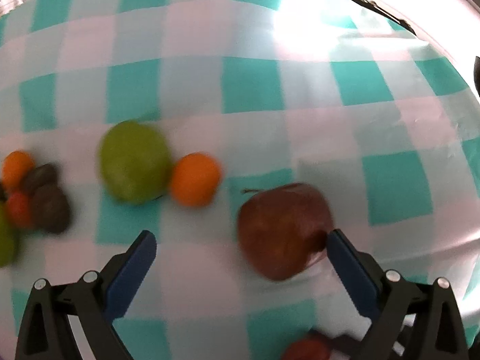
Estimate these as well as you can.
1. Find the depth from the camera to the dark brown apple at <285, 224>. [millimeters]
Approximately 107 millimeters
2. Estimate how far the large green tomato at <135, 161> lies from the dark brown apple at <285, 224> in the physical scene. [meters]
Approximately 0.097 meters
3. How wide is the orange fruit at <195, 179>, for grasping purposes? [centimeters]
Approximately 3.2 centimeters
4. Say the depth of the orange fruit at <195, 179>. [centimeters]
Approximately 13.3 centimeters
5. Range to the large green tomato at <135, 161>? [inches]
Approximately 4.8 inches
